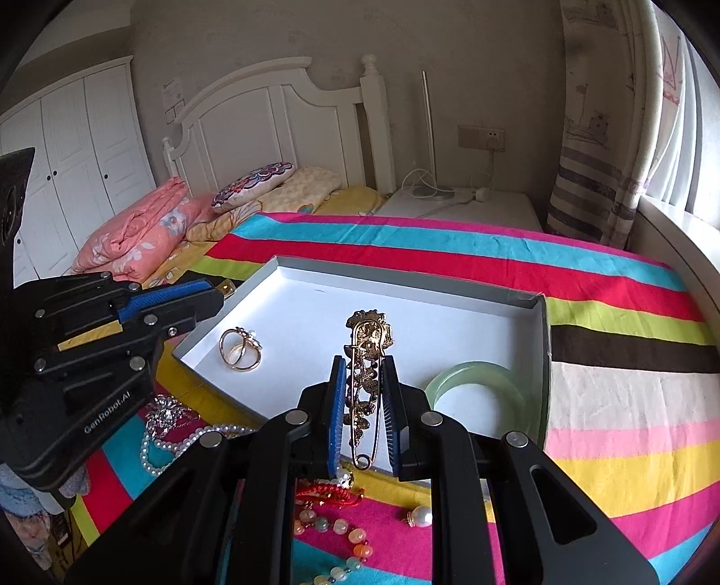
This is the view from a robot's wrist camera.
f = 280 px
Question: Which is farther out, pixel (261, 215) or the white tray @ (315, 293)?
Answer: Pixel (261, 215).

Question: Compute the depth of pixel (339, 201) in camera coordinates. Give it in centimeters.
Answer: I'd estimate 98.0 cm.

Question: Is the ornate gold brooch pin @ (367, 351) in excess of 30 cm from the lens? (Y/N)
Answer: N.

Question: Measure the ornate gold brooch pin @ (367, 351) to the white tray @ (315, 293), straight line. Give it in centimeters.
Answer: Roughly 18.8 cm in a straight line.

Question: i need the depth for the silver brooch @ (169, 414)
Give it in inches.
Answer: The silver brooch @ (169, 414) sits about 7.1 in away.

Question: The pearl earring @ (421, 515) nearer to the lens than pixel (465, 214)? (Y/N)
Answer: Y.

